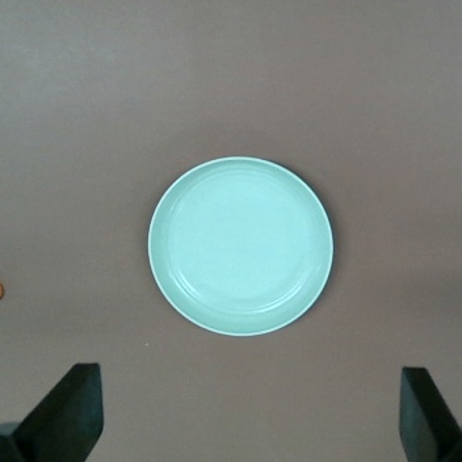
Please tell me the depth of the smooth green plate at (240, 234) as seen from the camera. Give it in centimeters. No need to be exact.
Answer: 56
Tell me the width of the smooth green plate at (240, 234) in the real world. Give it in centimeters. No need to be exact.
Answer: 20
